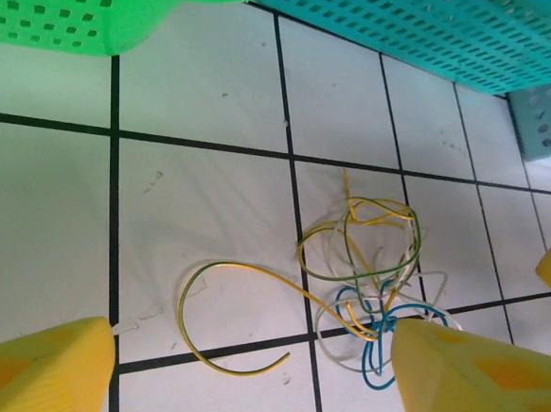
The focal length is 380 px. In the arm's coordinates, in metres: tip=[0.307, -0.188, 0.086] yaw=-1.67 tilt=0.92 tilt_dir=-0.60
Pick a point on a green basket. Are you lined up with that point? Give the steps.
Green basket: at (89, 13)
Where the gripper would land, going straight down: (152, 329)
Error right in the image ≈ -0.046 m
Error up in the image ≈ 0.102 m
Image right, in the arm's axes = (cos(yaw), sin(yaw)) = (cos(-1.67), sin(-1.67)) = (-0.099, -0.995)
Image up, in the arm's axes = (-sin(yaw), cos(yaw)) = (0.995, -0.099)
Move = error right × image right + error up × image up = -0.046 × (-0.099, -0.995) + 0.102 × (0.995, -0.099) = (0.106, 0.036) m
New position = tip + move = (0.307, -0.188) + (0.106, 0.036) = (0.413, -0.152) m
Distance to move = √(0.106² + 0.036²) = 0.112 m
Lined up (within 0.02 m)? 0.112 ≥ 0.02, so no
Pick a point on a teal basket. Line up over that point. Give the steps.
Teal basket: at (476, 28)
Where the gripper would land, going straight down: (152, 329)
Error right in the image ≈ 0.177 m
Error up in the image ≈ 0.183 m
Image right, in the arm's axes = (cos(yaw), sin(yaw)) = (cos(-1.67), sin(-1.67)) = (-0.099, -0.995)
Image up, in the arm's axes = (-sin(yaw), cos(yaw)) = (0.995, -0.099)
Move = error right × image right + error up × image up = 0.177 × (-0.099, -0.995) + 0.183 × (0.995, -0.099) = (0.165, -0.194) m
New position = tip + move = (0.307, -0.188) + (0.165, -0.194) = (0.472, -0.382) m
Distance to move = √(0.165² + (-0.194)²) = 0.255 m
Already lined up (within 0.02 m)? 0.255 ≥ 0.02, so no
